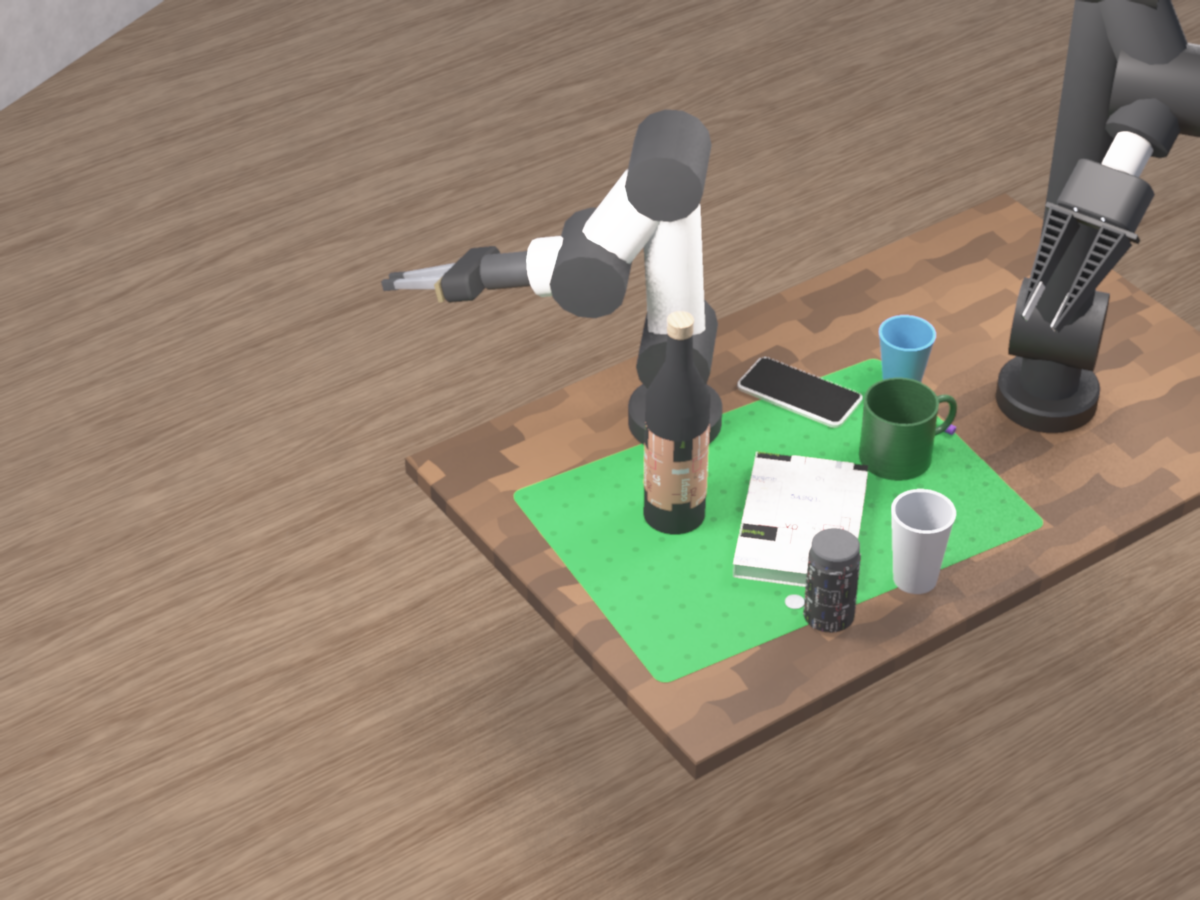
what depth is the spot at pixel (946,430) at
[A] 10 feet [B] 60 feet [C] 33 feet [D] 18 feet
[A]
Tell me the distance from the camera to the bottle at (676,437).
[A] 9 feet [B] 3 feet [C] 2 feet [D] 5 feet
[A]
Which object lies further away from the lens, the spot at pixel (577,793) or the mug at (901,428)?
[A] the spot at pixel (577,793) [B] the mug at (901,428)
[A]
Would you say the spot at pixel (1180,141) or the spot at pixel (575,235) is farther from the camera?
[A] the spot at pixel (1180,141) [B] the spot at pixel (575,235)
[A]
